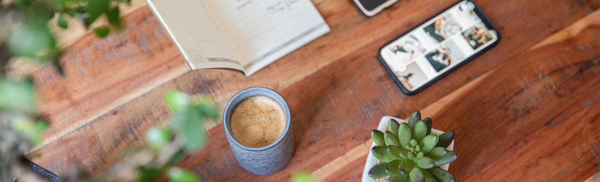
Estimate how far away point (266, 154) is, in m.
0.59
